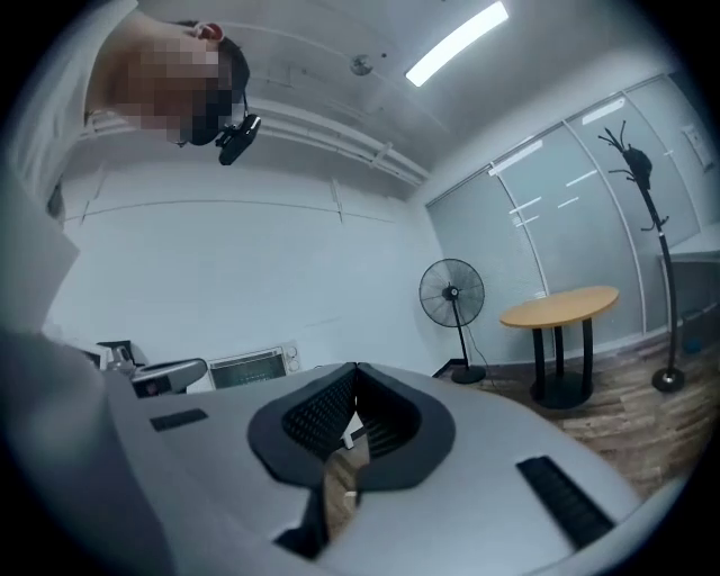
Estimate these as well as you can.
What depth would a depth sensor at the camera report for the standing fan at (x=451, y=295)? A rough figure will do.
=> 1.7 m
Which of point (x=496, y=177) or point (x=226, y=214) is the shorter distance from the camera?
=> point (x=226, y=214)
By what amount is point (x=416, y=179) deeper than point (x=350, y=258)? A rough figure will do.
=> 0.5 m
